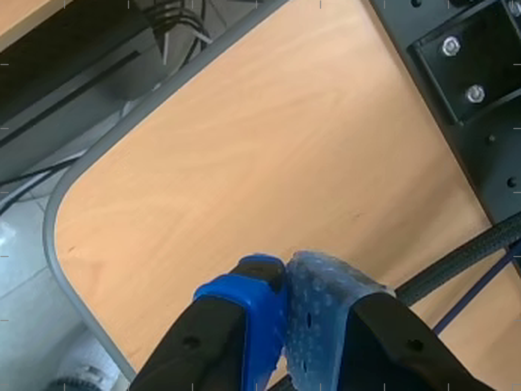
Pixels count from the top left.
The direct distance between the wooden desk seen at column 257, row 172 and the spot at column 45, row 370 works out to 89 cm.
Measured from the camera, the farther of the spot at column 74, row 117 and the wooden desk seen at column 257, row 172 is the spot at column 74, row 117.
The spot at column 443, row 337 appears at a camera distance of 38 cm.
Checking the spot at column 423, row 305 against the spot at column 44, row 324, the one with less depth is the spot at column 423, row 305.
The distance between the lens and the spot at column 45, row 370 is 107 cm.
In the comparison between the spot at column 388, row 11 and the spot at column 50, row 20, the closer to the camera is the spot at column 388, row 11.
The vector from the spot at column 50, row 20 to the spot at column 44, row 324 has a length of 73 cm.
